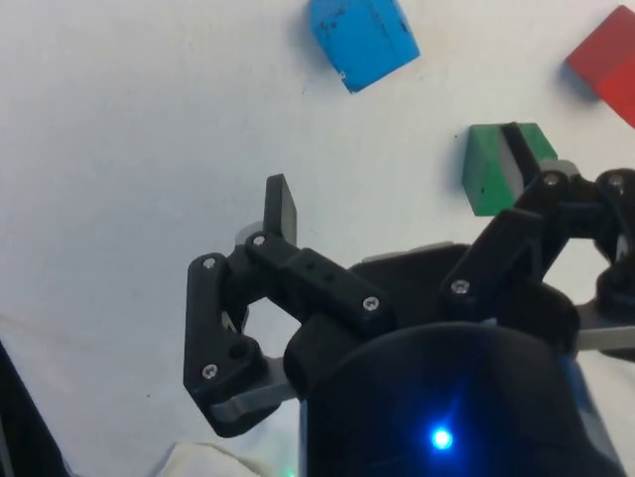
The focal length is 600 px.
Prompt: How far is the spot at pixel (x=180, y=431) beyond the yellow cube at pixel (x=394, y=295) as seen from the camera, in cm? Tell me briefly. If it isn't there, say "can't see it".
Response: can't see it

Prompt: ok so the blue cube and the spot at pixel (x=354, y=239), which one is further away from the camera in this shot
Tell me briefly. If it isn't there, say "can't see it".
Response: That's the spot at pixel (x=354, y=239).

